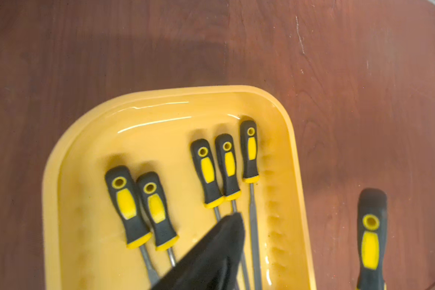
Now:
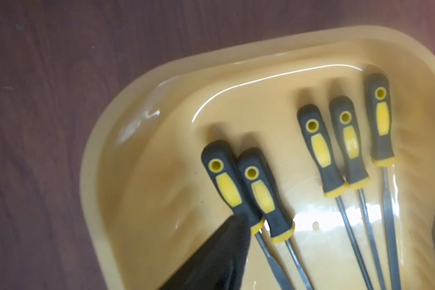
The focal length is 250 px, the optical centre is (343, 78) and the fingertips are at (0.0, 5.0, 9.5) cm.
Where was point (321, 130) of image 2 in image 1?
[209, 155]
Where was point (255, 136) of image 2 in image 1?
[152, 163]
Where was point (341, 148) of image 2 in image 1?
[221, 170]
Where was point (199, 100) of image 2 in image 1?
[112, 133]
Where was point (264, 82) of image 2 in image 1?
[167, 123]
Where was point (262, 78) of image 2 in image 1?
[167, 120]
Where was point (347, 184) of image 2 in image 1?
[224, 197]
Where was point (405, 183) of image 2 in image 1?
[265, 195]
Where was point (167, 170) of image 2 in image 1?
[73, 186]
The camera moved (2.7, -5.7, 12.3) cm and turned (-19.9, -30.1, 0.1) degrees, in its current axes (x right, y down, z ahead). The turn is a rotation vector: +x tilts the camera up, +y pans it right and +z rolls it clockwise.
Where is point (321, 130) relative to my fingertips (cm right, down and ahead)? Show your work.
In image 1: (209, 155)
Lens distortion: small
Without the rotation = (209, 155) rotated by (19.9, 30.1, -0.1) degrees = (355, 61)
Shift in y = 61 − 130 = -69 px
Pixels from centre = 61 − 78 = -17 px
Depth = (focal length × move down − pixels from centre × move ahead) ÷ shift = (250 × (-5.7) − (-17) × 12.3) ÷ (-69) = (-1425 − (-209.1)) ÷ (-69) = -1215.9 ÷ (-69) = 17.6 cm
Right of the camera = (x − centre x) × depth ÷ focal length = (321 − 343) × 17.6 ÷ 250 = -1.5 cm
Down from the camera = (y − centre y) × depth ÷ focal length = (130 − 78) × 17.6 ÷ 250 = 3.7 cm
From the fingertips = (right, down, depth) − fingertips = (-1.5, 3.7, 17.6) − (0.0, 5.0, 9.5) = (-1.5, -1.3, 8.1) cm
Would closing now pinch that exact spot? no
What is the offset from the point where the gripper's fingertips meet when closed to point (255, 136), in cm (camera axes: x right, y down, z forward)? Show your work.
In image 1: (152, 163)
Lens distortion: small
Without the rotation = (152, 163) rotated by (19.9, 30.1, -0.1) degrees = (316, 64)
Shift in y = 64 − 136 = -72 px
Pixels from centre = 64 − 78 = -14 px
Depth = (focal length × move down − pixels from centre × move ahead) ÷ shift = (250 × (-5.7) − (-14) × 12.3) ÷ (-72) = (-1425 − (-172.2)) ÷ (-72) = -1252.8 ÷ (-72) = 17.4 cm
Right of the camera ≈ -6.2 cm
Down from the camera ≈ 3.8 cm
From the fingertips = (right, down, depth) − fingertips = (-6.2, 3.8, 17.4) − (0.0, 5.0, 9.5) = (-6.2, -1.2, 7.9) cm
Would closing now pinch that exact spot? no
